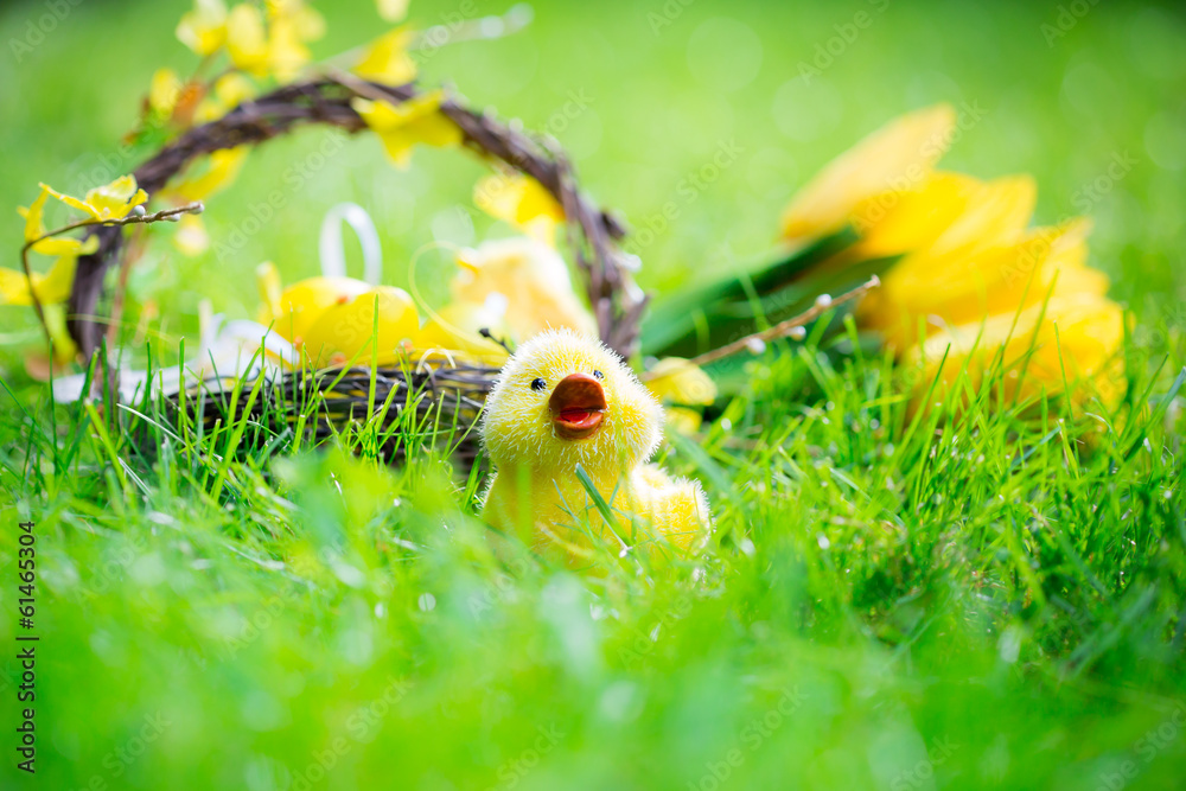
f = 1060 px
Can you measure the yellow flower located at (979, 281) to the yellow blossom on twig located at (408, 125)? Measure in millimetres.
It's about 249 mm.
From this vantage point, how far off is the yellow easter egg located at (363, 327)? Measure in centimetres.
The depth is 38.9 cm.
